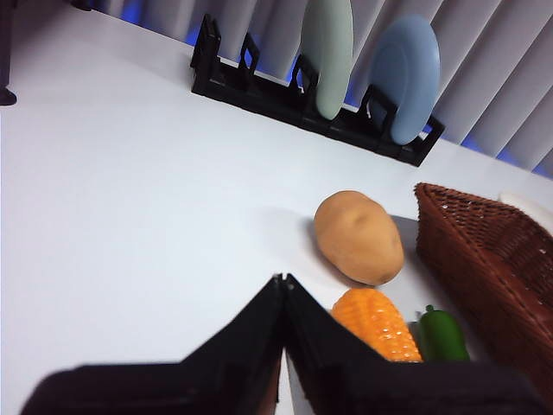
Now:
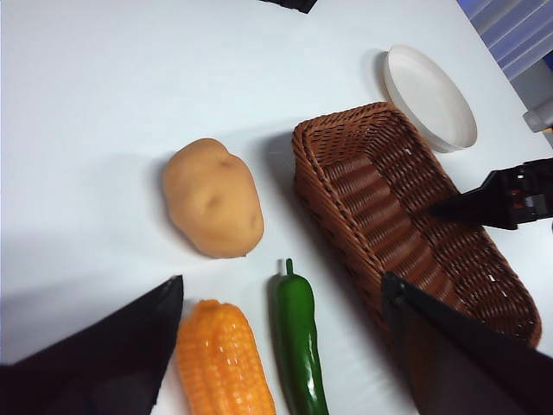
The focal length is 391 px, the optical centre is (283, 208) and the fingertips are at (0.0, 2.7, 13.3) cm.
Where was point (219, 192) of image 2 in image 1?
[364, 213]
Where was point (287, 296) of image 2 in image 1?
[432, 324]
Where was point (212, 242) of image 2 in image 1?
[359, 254]
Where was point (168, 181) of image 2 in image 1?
[318, 216]
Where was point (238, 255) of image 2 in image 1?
[379, 275]
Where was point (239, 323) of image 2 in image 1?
[391, 304]
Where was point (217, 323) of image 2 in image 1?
[370, 294]
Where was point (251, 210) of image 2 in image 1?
[391, 234]
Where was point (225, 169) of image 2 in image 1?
[367, 203]
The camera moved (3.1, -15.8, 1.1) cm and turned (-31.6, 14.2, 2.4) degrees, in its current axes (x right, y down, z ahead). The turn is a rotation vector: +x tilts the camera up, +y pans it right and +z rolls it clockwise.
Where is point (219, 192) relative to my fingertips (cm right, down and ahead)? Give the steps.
In image 1: (364, 213)
Lens distortion: small
With the camera's turn undone = (364, 213) rotated by (31.6, -14.2, -2.4) degrees = (263, -26)
Parallax in y = -26 − 192 = -218 px
Pixels from centre = -26 − 208 = -234 px
Depth = (focal length × move down − pixels from centre × move ahead) ÷ parallax = (391 × (-15.8) − (-234) × 1.1) ÷ (-218) = (-6177.8 − (-257.4)) ÷ (-218) = -5920.4 ÷ (-218) = 27.2 cm
Right of the camera = (x − centre x) × depth ÷ focal length = (219 − 283) × 27.2 ÷ 391 = -4.5 cm
Down from the camera = (y − centre y) × depth ÷ focal length = (192 − 208) × 27.2 ÷ 391 = -1.1 cm
From the fingertips = (right, down, depth) − fingertips = (-4.5, -1.1, 27.2) − (0.0, 2.7, 13.3) = (-4.5, -3.8, 13.9) cm
Between the fingers? no
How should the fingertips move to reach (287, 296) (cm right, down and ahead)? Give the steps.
In image 1: (432, 324)
Lens distortion: small
With the camera's turn undone = (432, 324) rotated by (31.6, -14.2, -2.4) degrees = (326, 97)
Parallax in y = 97 − 296 = -199 px
Pixels from centre = 97 − 208 = -111 px
Depth = (focal length × move down − pixels from centre × move ahead) ÷ parallax = (391 × (-15.8) − (-111) × 1.1) ÷ (-199) = (-6177.8 − (-122.1)) ÷ (-199) = -6055.7 ÷ (-199) = 30.4 cm
Right of the camera = (x − centre x) × depth ÷ focal length = (287 − 283) × 30.4 ÷ 391 = 0.3 cm
Down from the camera = (y − centre y) × depth ÷ focal length = (296 − 208) × 30.4 ÷ 391 = 6.8 cm
From the fingertips = (right, down, depth) − fingertips = (0.3, 6.8, 30.4) − (0.0, 2.7, 13.3) = (0.3, 4.1, 17.1) cm
Between the fingers? no
